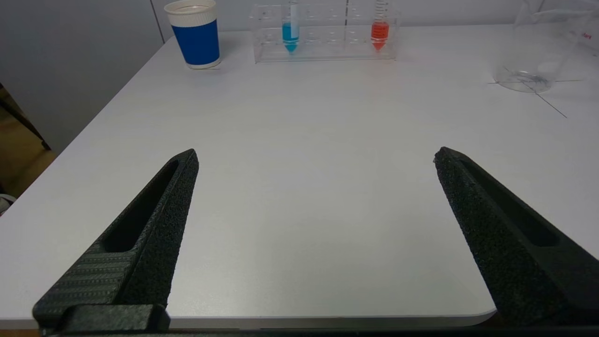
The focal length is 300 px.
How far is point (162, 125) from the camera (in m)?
0.382
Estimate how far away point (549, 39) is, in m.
0.390
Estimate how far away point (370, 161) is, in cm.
31.8
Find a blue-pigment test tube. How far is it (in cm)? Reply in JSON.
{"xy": [292, 19], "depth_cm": 49.3}
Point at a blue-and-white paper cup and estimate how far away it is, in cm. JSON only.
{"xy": [196, 33], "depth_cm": 45.8}
